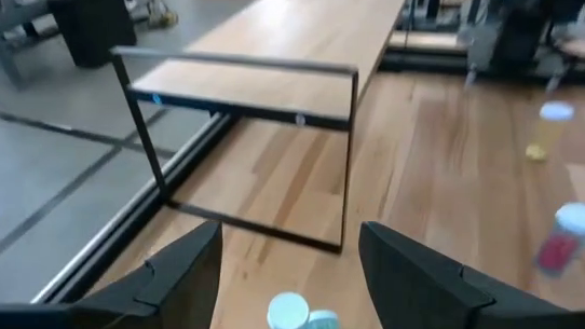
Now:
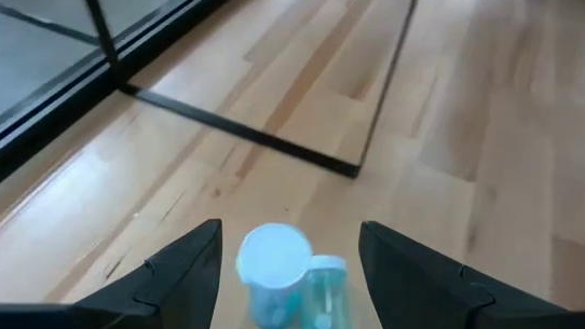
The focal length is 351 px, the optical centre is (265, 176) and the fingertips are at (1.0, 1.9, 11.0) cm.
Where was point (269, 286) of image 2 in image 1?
[286, 328]
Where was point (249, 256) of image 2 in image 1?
[273, 313]
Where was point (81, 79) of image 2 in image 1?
[142, 202]
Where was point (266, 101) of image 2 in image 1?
[271, 203]
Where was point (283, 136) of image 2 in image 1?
[287, 229]
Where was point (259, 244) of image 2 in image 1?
[279, 306]
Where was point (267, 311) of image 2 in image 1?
out of view
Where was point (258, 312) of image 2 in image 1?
out of view
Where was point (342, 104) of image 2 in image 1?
[326, 199]
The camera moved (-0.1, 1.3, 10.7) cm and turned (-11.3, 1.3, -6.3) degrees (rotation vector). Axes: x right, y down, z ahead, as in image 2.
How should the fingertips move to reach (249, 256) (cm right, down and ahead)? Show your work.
In image 1: (273, 313)
Lens distortion: small
Corrected for the turn = (273, 313) rotated by (11.3, -1.3, 6.3) degrees = (254, 238)
Shift in y = 238 - 256 = -18 px
Pixels from centre = 238 - 176 = 62 px
Depth = (focal length · move down - pixels from centre · move ahead) / shift = (351 · 1.3 - 62 · 10.7) / (-18) = (456.3 - 663.4) / (-18) = -207.1 / (-18) = 11.5 cm
Right of the camera = (x - centre x) · depth / focal length = (249 - 265) · 11.5 / 351 = -0.5 cm
Down from the camera = (y - centre y) · depth / focal length = (256 - 176) · 11.5 / 351 = 2.6 cm
From the fingertips = (right, down, depth) - fingertips = (-0.5, 2.6, 11.5) - (1.0, 1.9, 11.0) = (-1.5, 0.7, 0.5) cm
Would the fingertips close on that exact spot? yes
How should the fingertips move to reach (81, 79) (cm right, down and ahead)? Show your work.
In image 1: (142, 202)
Lens distortion: small
Corrected for the turn = (142, 202) rotated by (11.3, -1.3, 6.3) degrees = (134, 118)
Shift in x = 134 - 81 = 53 px
Pixels from centre = 134 - 265 = -131 px
Depth = (focal length · move right - pixels from centre · move ahead) / shift = (351 · (-0.1) - (-131) · 10.7) / 53 = (-35.1 - (-1401.7)) / 53 = 1366.6 / 53 = 25.8 cm
Right of the camera ≈ -13.7 cm
Down from the camera ≈ -7.2 cm
From the fingertips = (right, down, depth) - fingertips = (-13.7, -7.2, 25.8) - (1.0, 1.9, 11.0) = (-14.7, -9.1, 14.8) cm
Would the fingertips close on that exact spot? no
